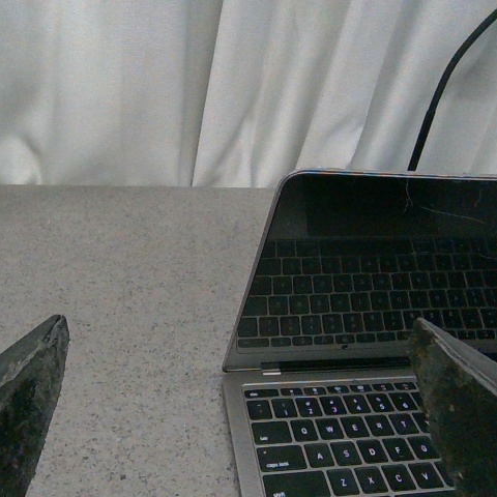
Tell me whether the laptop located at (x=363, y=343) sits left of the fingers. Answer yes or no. no
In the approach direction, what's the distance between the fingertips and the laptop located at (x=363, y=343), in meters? 0.168
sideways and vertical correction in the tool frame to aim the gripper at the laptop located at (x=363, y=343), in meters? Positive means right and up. (0.121, -0.156)
